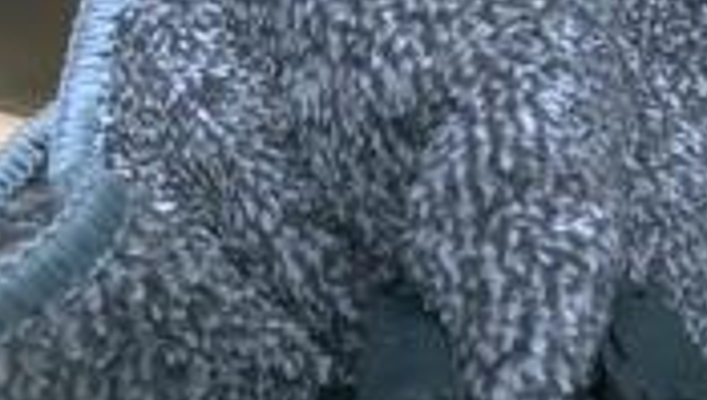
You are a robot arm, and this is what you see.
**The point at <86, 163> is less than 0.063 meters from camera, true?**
No

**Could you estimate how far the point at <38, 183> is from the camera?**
0.102 meters

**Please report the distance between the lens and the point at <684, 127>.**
0.113 meters

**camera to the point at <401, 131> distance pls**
0.094 meters

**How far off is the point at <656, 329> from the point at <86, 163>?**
0.062 meters

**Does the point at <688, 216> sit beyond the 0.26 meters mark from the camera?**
No

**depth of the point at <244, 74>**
0.102 meters

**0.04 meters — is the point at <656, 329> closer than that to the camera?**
No

